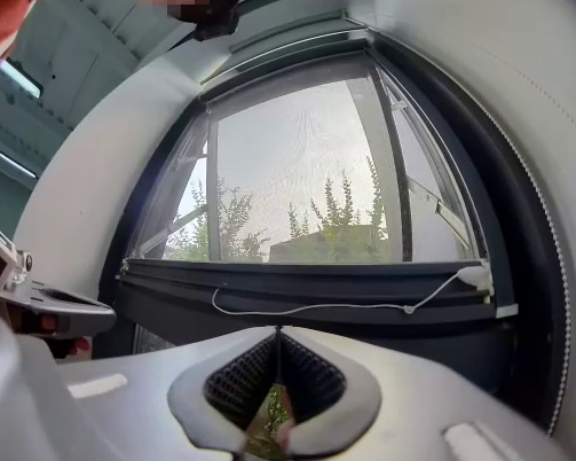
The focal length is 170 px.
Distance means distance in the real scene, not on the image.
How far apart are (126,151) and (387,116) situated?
759mm

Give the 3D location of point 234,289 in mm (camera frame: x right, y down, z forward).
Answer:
(-63, 69, 191)

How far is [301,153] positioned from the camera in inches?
22.34

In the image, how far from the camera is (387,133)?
447 millimetres

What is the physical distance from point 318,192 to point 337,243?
6.73 inches

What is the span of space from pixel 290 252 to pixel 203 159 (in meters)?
0.513

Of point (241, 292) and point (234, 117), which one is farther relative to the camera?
point (234, 117)

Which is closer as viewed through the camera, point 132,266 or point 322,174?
point 132,266

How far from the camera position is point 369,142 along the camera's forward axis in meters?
0.497

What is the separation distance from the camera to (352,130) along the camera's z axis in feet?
1.692

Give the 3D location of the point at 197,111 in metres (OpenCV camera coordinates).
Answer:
(-0.356, -0.486, 0.582)

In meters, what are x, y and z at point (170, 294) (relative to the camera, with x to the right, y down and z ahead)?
(-0.175, 0.093, 0.216)

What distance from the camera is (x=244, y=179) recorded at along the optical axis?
0.637 m

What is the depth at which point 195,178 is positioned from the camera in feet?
2.014

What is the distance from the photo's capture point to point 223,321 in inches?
6.53

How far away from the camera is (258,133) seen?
24.64 inches

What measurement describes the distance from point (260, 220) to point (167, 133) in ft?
1.510

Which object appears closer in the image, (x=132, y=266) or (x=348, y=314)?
(x=348, y=314)

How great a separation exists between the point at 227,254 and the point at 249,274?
1.648ft

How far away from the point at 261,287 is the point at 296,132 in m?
0.572

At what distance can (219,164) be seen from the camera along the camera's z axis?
26.91 inches

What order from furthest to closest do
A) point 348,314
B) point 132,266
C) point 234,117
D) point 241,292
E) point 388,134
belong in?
point 234,117 > point 388,134 > point 132,266 > point 241,292 > point 348,314

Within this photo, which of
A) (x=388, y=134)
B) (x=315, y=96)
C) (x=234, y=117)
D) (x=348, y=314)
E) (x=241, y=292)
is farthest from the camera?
(x=234, y=117)
